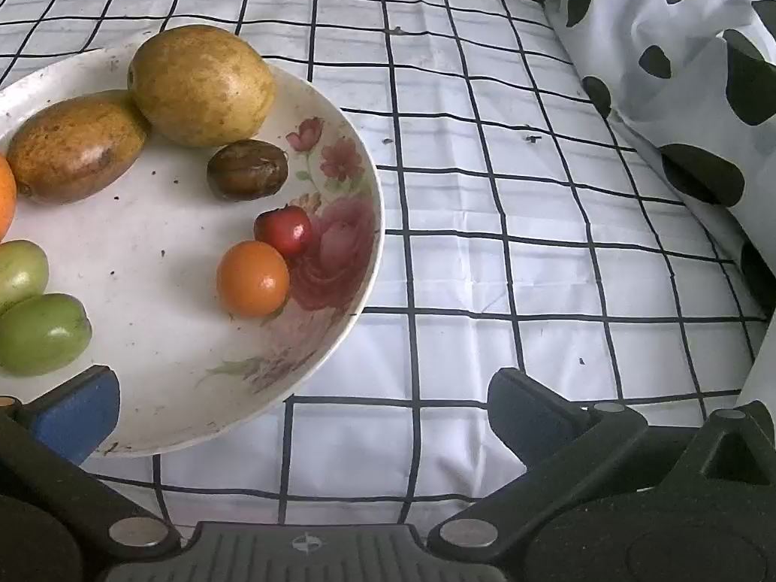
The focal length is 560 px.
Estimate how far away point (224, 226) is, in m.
0.238
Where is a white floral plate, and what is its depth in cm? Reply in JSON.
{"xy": [163, 284], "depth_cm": 22.0}
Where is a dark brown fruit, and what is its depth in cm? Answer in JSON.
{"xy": [247, 169], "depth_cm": 23.0}
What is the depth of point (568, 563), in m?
0.047
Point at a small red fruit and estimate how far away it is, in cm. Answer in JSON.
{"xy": [285, 231], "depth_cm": 21.7}
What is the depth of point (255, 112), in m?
0.233
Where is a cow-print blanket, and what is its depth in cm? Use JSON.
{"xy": [764, 28], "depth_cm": 26.6}
